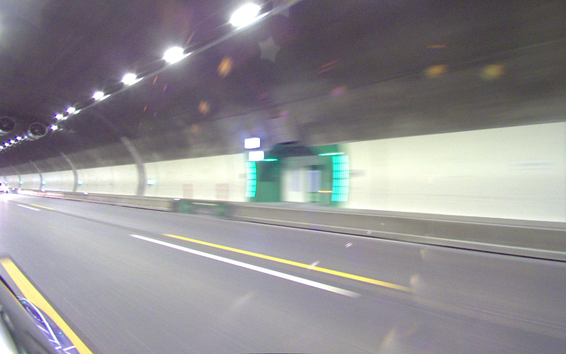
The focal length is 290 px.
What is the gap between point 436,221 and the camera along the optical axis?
10.8 metres

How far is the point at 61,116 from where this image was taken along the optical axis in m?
26.2

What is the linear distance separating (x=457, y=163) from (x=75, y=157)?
131ft

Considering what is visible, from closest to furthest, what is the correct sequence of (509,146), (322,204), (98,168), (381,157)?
(509,146)
(381,157)
(322,204)
(98,168)

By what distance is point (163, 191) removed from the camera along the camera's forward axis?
2477 cm

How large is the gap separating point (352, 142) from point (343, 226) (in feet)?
20.6

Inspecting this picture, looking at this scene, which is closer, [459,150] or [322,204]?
[459,150]

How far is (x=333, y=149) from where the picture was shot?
1381 cm

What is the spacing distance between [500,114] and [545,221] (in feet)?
11.5

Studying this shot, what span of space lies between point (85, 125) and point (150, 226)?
826 inches

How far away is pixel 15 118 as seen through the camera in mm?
28870

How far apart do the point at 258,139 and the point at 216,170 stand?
193 inches

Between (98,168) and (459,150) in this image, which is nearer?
(459,150)

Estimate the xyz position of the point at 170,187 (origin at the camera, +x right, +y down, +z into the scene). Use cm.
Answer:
(-883, 90, 2404)

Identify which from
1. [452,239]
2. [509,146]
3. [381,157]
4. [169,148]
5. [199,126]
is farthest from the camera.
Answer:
[169,148]

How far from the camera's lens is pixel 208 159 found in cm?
2022

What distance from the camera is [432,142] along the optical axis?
11.1 metres

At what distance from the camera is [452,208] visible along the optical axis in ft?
35.2

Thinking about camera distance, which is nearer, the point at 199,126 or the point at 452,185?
the point at 452,185

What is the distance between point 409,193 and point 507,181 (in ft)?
10.3

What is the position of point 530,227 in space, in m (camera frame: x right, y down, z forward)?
(7.84, 1.54, 9.14)

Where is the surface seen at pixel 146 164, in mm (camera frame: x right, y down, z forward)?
(-11625, -1000, 25985)

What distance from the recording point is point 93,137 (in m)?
28.7
